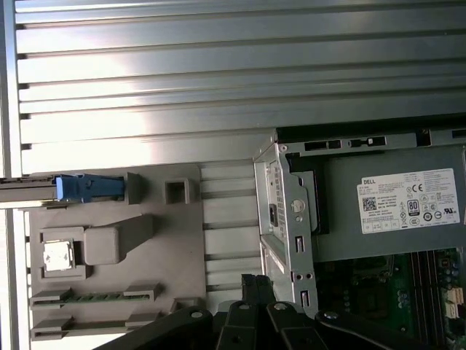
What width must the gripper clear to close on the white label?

4.2 centimeters

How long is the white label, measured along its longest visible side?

7.7 centimeters

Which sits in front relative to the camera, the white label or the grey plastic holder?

the white label

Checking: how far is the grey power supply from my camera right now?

21.8 centimeters

